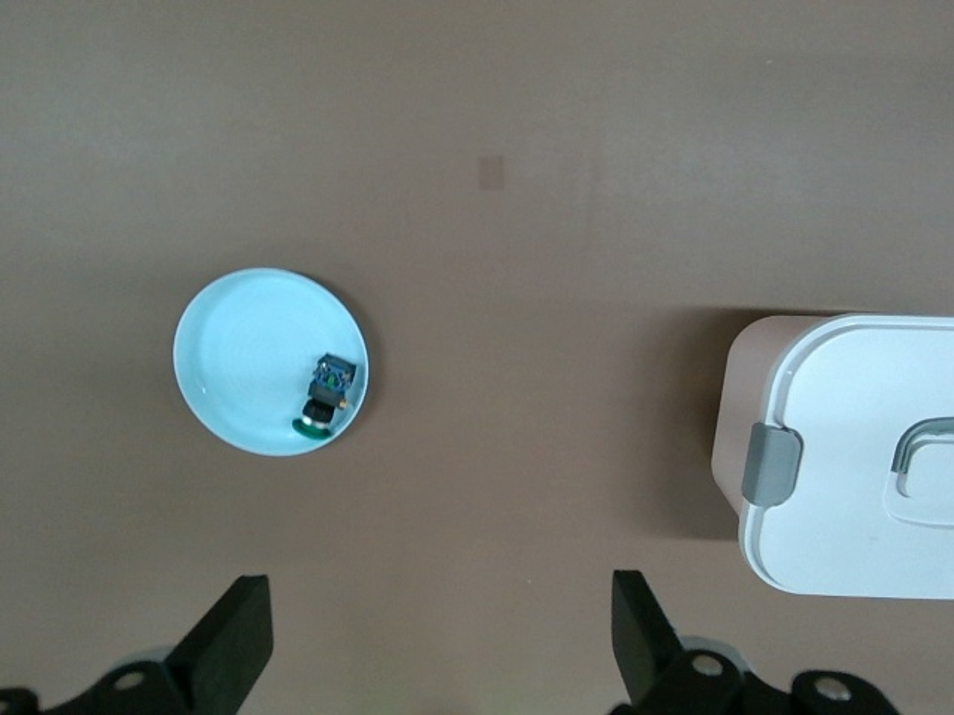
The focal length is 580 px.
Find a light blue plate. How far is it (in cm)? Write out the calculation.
Position in the image: (254, 334)
Endpoints: (200, 292), (341, 432)
Size in pixels = √((341 − 200)² + (432 − 292)²) = 199 px
Actual size ≈ 18.6 cm
Distance = focal length × actual size ÷ size in pixels = 580 × 18.6 ÷ 199 = 54.2 cm
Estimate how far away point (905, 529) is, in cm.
45.4
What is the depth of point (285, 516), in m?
0.613
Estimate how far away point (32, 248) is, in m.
0.537
